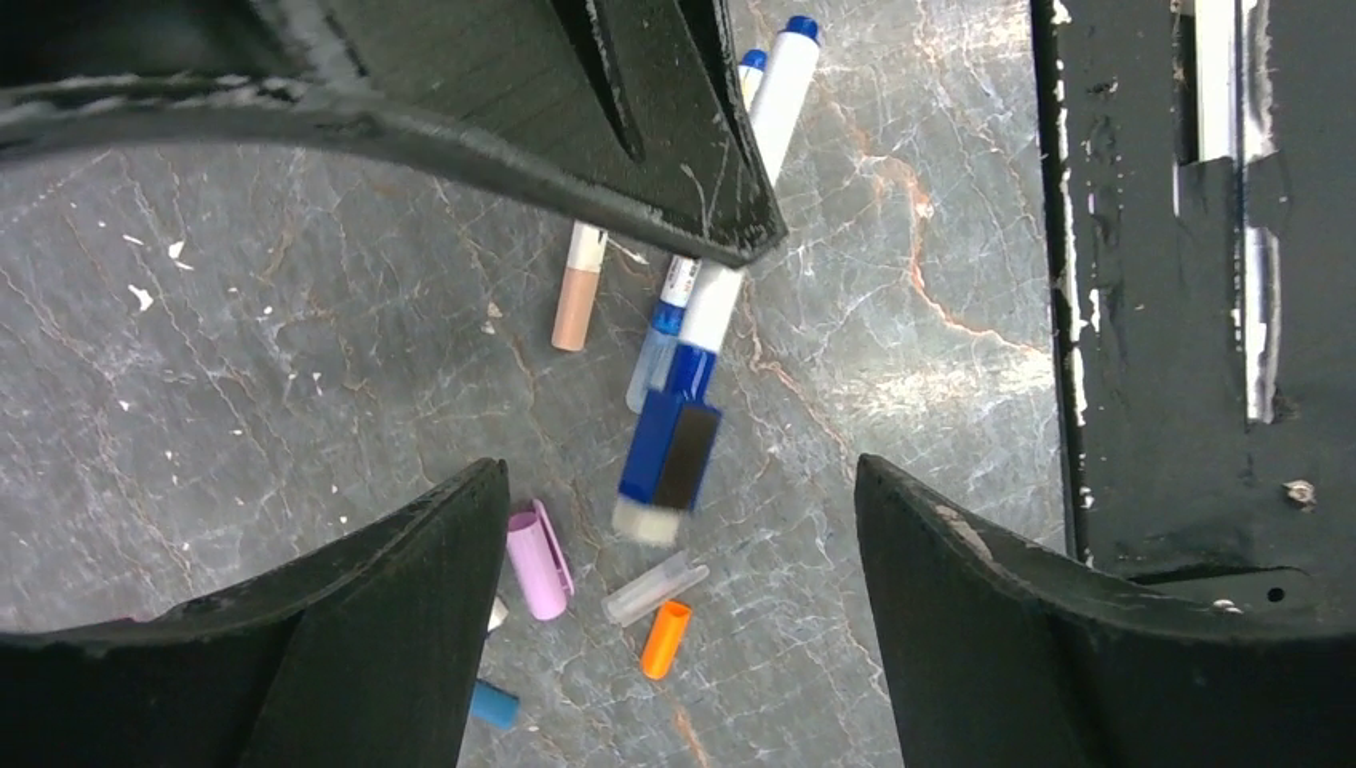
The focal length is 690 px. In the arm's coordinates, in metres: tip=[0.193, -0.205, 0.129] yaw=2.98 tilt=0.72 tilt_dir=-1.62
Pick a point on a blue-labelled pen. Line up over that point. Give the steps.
Blue-labelled pen: pixel (680, 423)
Spot straight below the gripper: (679, 472)
Error right in the image ≈ 0.001 m
Error up in the image ≈ 0.013 m
Image right, in the arm's axes = (cos(yaw), sin(yaw)) = (cos(2.98), sin(2.98)) = (-0.987, 0.161)
Image up, in the arm's axes = (-sin(yaw), cos(yaw)) = (-0.161, -0.987)
Move = error right × image right + error up × image up = 0.001 × (-0.987, 0.161) + 0.013 × (-0.161, -0.987) = (-0.003, -0.013) m
New position = tip + move = (0.193, -0.205) + (-0.003, -0.013) = (0.190, -0.218) m
Length of the move = √((-0.003)² + (-0.013)²) = 0.013 m
Lined up already (within 0.02 m)? 0.013 < 0.02, so yes
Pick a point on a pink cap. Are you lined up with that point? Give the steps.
Pink cap: pixel (534, 548)
Spot straight below the gripper: (679, 472)
Error right in the image ≈ -0.067 m
Error up in the image ≈ -0.062 m
Image right, in the arm's axes = (cos(yaw), sin(yaw)) = (cos(2.98), sin(2.98)) = (-0.987, 0.161)
Image up, in the arm's axes = (-sin(yaw), cos(yaw)) = (-0.161, -0.987)
Move = error right × image right + error up × image up = -0.067 × (-0.987, 0.161) + (-0.062) × (-0.161, -0.987) = (0.076, 0.050) m
New position = tip + move = (0.193, -0.205) + (0.076, 0.050) = (0.269, -0.155) m
Length of the move = √(0.076² + 0.050²) = 0.091 m
Lined up (within 0.02 m)? 0.091 ≥ 0.02, so no
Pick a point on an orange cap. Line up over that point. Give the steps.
Orange cap: pixel (670, 620)
Spot straight below the gripper: (679, 472)
Error right in the image ≈ -0.017 m
Error up in the image ≈ -0.096 m
Image right, in the arm's axes = (cos(yaw), sin(yaw)) = (cos(2.98), sin(2.98)) = (-0.987, 0.161)
Image up, in the arm's axes = (-sin(yaw), cos(yaw)) = (-0.161, -0.987)
Move = error right × image right + error up × image up = -0.017 × (-0.987, 0.161) + (-0.096) × (-0.161, -0.987) = (0.032, 0.092) m
New position = tip + move = (0.193, -0.205) + (0.032, 0.092) = (0.225, -0.113) m
Length of the move = √(0.032² + 0.092²) = 0.097 m
Lined up already (within 0.02 m)? 0.097 ≥ 0.02, so no
